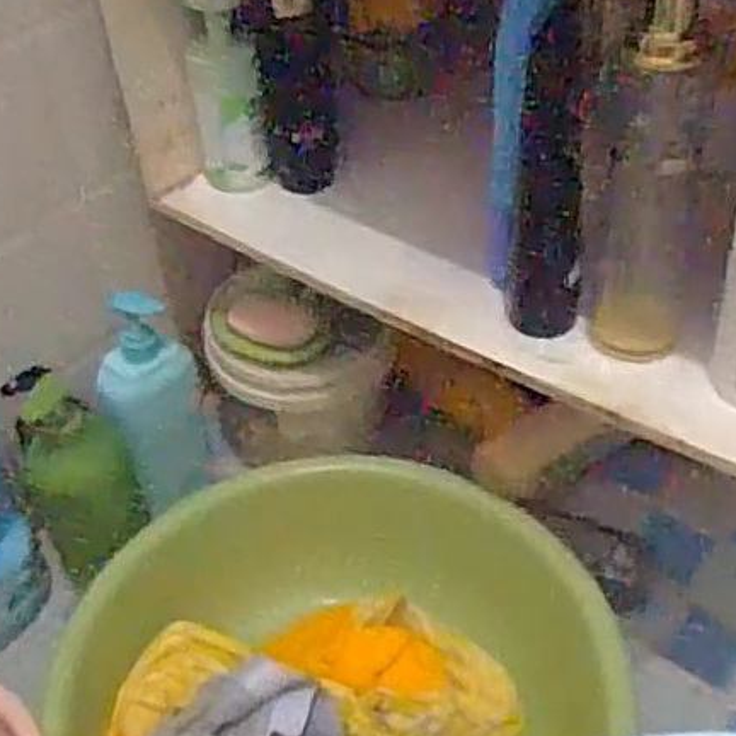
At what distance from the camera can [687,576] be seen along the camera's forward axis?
0.923 meters

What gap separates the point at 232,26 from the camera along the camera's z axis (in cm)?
75.6

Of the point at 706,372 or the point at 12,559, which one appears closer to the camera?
the point at 706,372

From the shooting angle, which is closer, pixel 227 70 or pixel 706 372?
pixel 706 372

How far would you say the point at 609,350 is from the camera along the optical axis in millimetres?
672

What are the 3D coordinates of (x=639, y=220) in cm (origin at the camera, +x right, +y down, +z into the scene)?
(16.8, -9.1, 62.7)

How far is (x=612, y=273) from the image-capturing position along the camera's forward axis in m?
0.654

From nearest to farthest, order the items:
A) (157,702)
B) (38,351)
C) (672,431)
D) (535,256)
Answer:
1. (672,431)
2. (535,256)
3. (157,702)
4. (38,351)

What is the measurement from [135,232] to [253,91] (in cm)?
20.9

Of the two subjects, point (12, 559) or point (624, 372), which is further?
point (12, 559)

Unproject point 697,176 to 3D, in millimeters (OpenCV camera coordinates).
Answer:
(191, -111, 587)

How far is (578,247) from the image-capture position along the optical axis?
0.664 metres

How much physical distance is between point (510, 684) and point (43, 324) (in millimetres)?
480

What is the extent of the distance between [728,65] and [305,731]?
498mm

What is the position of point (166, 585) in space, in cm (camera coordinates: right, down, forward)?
(-15.8, 17.0, 79.0)

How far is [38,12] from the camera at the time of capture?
791mm

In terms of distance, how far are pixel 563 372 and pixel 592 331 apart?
3.6 cm

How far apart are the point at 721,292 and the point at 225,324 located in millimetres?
470

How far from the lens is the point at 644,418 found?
2.055ft

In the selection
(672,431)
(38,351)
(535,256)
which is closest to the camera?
(672,431)

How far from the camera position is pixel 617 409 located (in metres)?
0.636

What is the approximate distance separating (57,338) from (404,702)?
419 mm

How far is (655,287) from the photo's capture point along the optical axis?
2.108ft
